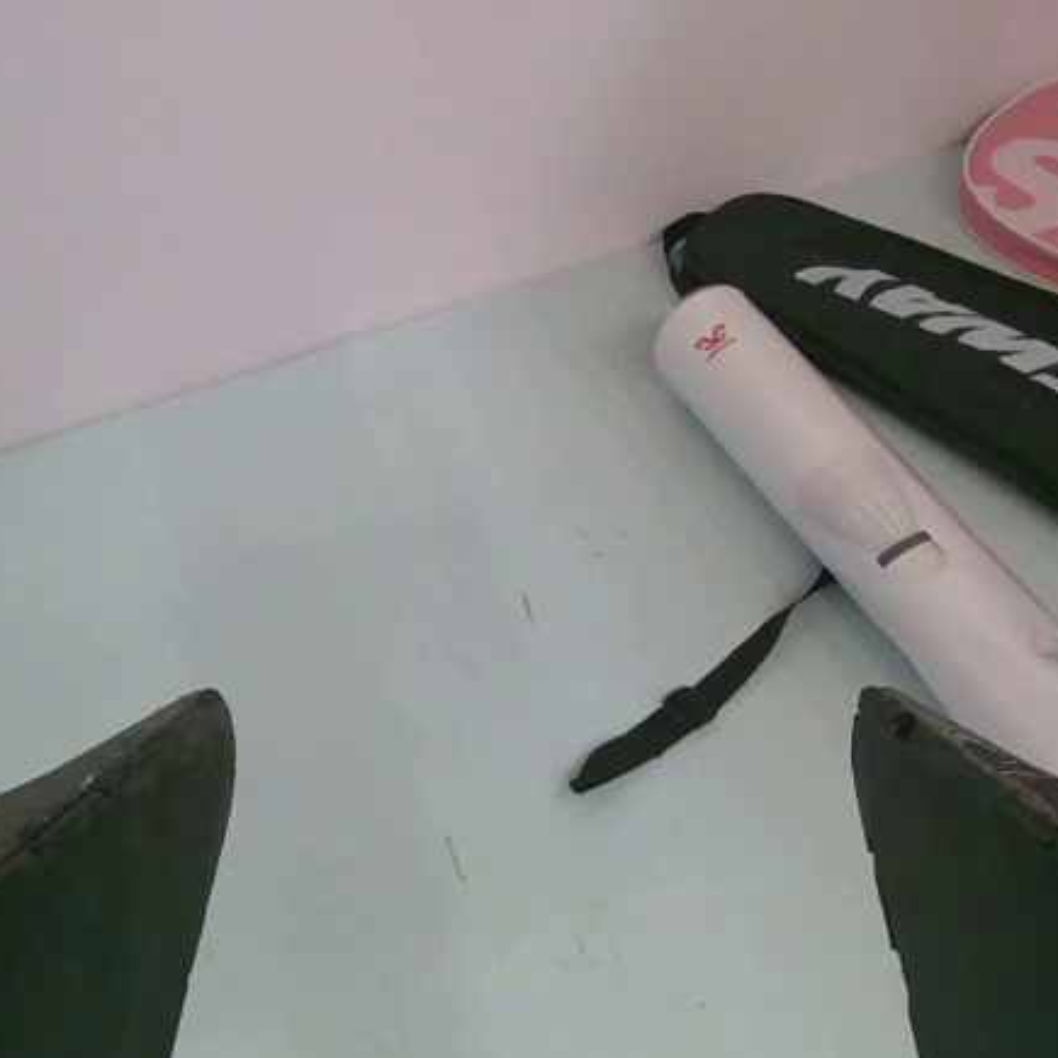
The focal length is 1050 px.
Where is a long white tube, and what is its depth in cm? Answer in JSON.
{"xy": [1017, 682], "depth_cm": 41.1}
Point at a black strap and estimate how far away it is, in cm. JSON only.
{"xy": [689, 706], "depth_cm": 49.4}
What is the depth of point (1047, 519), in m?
0.536
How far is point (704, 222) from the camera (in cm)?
69.7
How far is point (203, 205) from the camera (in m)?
0.617
